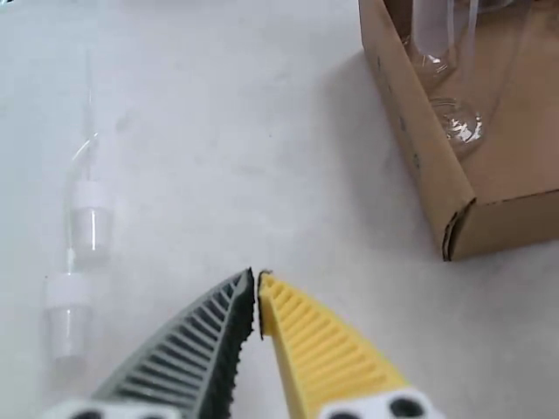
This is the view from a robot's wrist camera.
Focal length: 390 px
Between the point at [472, 304] and the point at [188, 202], the one more in the foreground is the point at [472, 304].
The distance from the camera to the spray tops seen at [82, 218] is 269 mm.
Seen from the camera, the point at [369, 101] lies at a depth of 278 mm.
The point at [181, 257] lies at a distance from the spray tops seen at [82, 218] of about 81 mm.
Along the camera's viewing axis, the point at [181, 257] is 244 mm out.
The depth at the point at [113, 168] is 293 mm.
As far as I can tell, the point at [314, 133] is 274 mm from the camera.
